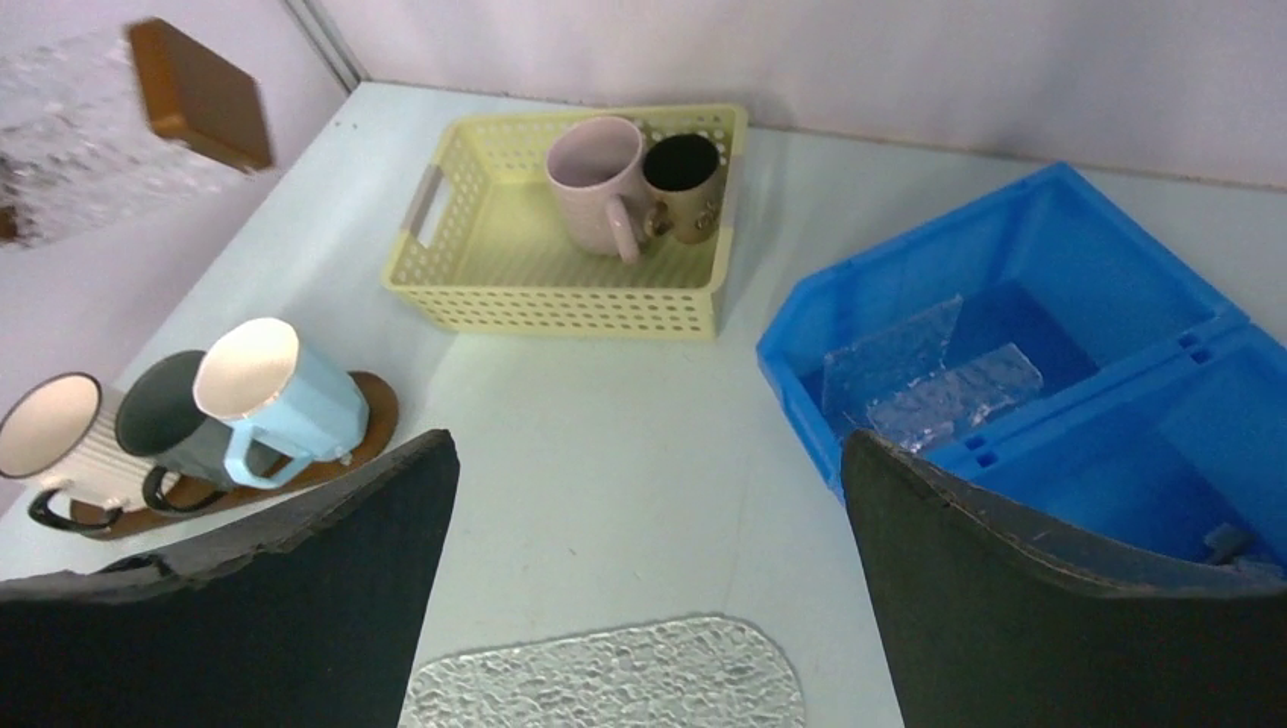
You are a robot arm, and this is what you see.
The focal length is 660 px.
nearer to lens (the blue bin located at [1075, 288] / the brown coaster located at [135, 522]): the blue bin
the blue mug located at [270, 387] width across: 89 millimetres
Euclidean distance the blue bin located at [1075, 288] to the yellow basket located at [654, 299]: 303 millimetres
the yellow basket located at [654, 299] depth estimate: 504 millimetres
